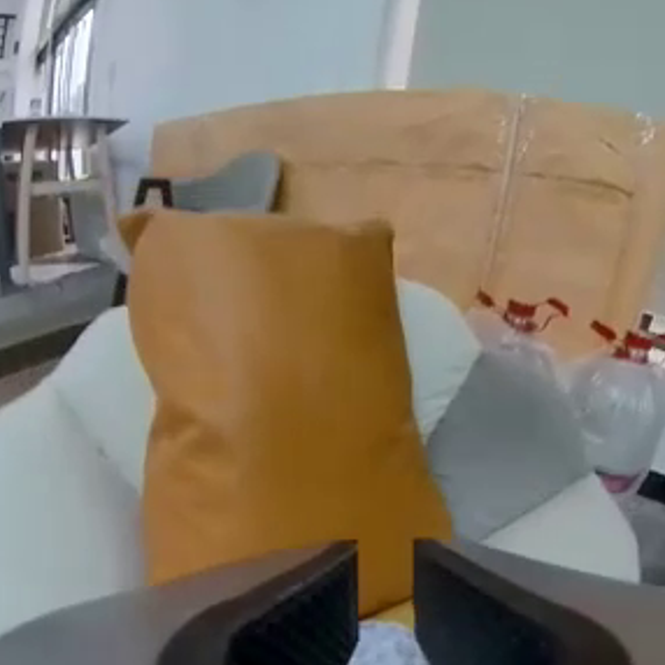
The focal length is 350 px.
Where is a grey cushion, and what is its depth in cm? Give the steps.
Location: (508, 442)
Edge pixels: (463, 387), (535, 505)
Size in pixels = √((535 − 463)² + (505 − 387)²) = 138 px
True size ≈ 21.3 cm
Distance = focal length × true size ÷ size in pixels = 350 × 21.3 ÷ 138 = 54.0 cm
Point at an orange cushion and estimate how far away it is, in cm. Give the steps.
Location: (266, 324)
Edge pixels: (153, 419), (411, 401)
Size in pixels = √((411 − 153)² + (419 − 401)²) = 259 px
True size ≈ 26.7 cm
Distance = focal length × true size ÷ size in pixels = 350 × 26.7 ÷ 259 = 36.1 cm
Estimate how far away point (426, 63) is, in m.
0.927
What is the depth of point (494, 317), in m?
0.714
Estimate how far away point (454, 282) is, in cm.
94.4
